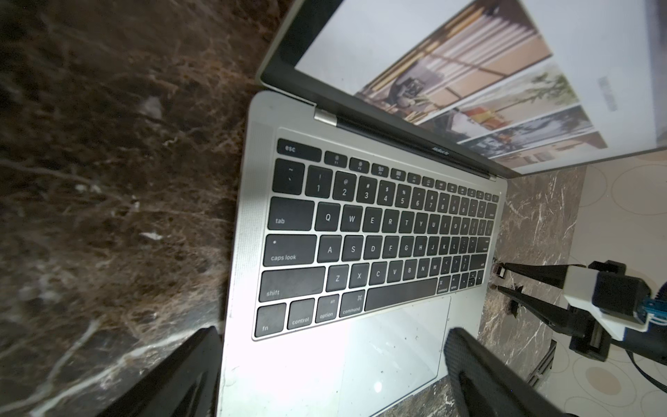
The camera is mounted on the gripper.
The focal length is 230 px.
How far ahead of the fingertips is the laptop, measured along the gripper's pointing direction? (Unit: millimetres) Number only.
68
What is the two-direction offset between the gripper axis and the laptop? (Unit: millimetres)
right: 46; up: 80
